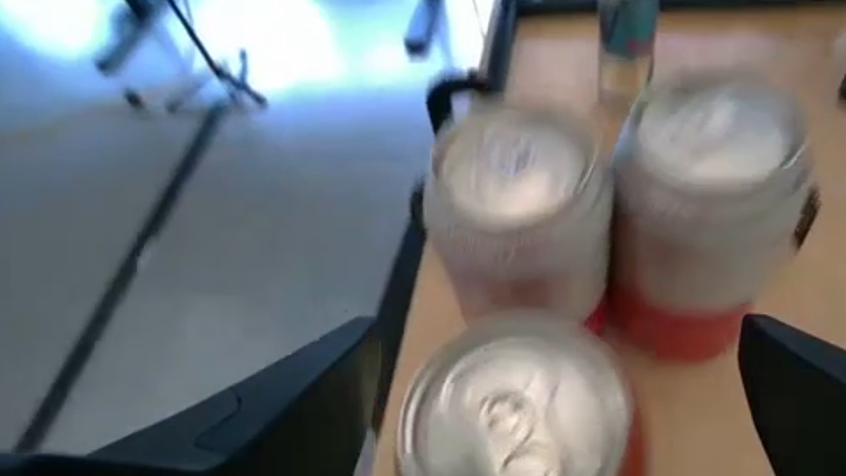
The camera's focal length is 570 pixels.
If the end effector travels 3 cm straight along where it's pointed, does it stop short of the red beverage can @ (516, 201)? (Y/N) Y.
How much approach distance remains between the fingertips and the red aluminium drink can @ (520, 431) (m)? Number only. 0.013
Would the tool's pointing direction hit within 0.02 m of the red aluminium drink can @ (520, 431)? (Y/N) N.
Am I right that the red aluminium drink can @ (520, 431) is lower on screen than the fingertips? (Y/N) Y.
